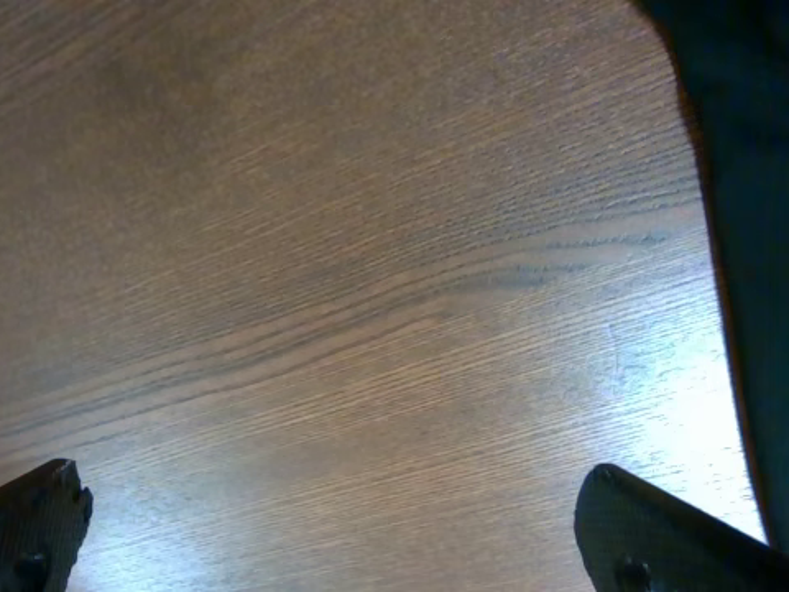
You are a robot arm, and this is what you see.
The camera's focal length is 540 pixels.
1. The black garment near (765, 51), left or right of the fingertips, and how much?
Right 0.161 meters.
2. wrist view, how much up or down to line the jaws with the black garment?
Up 0.071 meters.
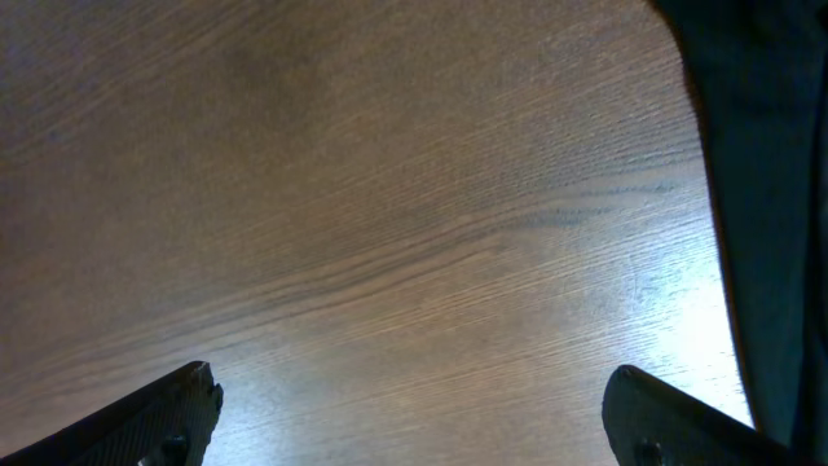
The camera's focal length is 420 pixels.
3. The black garment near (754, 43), left or right of the fingertips, and how much?
Right 0.162 meters.
4. wrist view, how much up or down to line the jaws with the black garment?
Up 0.070 meters.
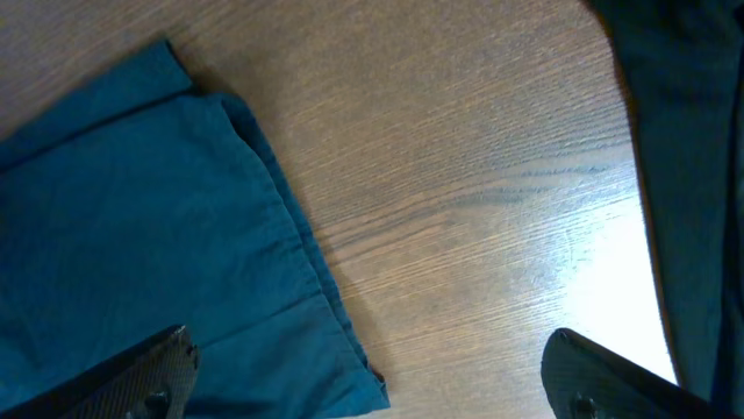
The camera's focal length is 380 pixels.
5. The navy garment near (156, 234), left or right of the fingertips, and how much?
Left 0.165 meters.
6. wrist view, how much up or down to line the jaws with the dark cloth near (675, 35)?
Up 0.072 meters.
